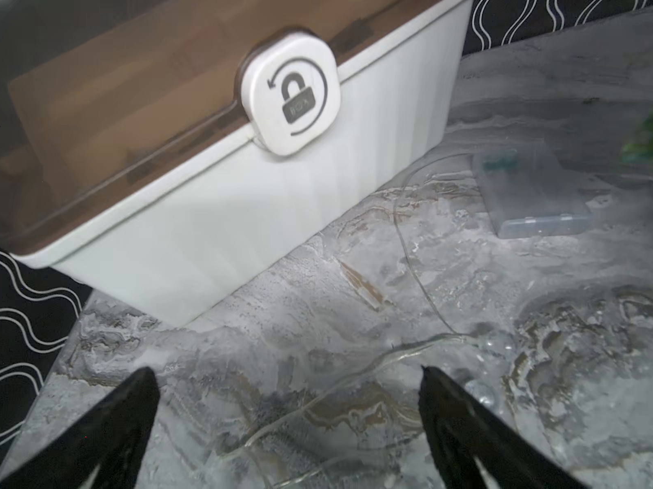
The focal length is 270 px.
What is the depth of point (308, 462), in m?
0.165
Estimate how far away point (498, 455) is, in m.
0.061
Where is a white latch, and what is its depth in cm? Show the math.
Position in the image: (289, 80)
Edges: (251, 121), (335, 63)
Size in pixels = sqrt((335 - 251)**2 + (121 - 63)**2) = 102 px
True size ~ 5.1 cm
Distance from the camera = focal length * true size / size in pixels = 270 * 5.1 / 102 = 13.5 cm
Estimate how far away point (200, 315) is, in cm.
23.6
